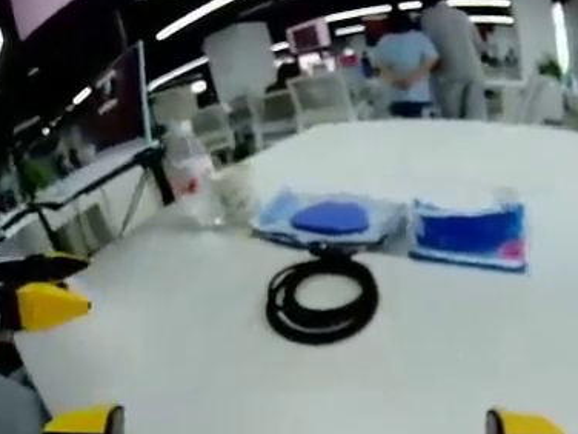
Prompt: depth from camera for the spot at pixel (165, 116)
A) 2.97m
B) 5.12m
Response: B

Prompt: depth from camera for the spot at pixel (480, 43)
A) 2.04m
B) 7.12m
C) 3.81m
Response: A

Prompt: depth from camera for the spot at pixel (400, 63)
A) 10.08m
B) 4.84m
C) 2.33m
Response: C

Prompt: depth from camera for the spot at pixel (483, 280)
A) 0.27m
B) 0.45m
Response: A

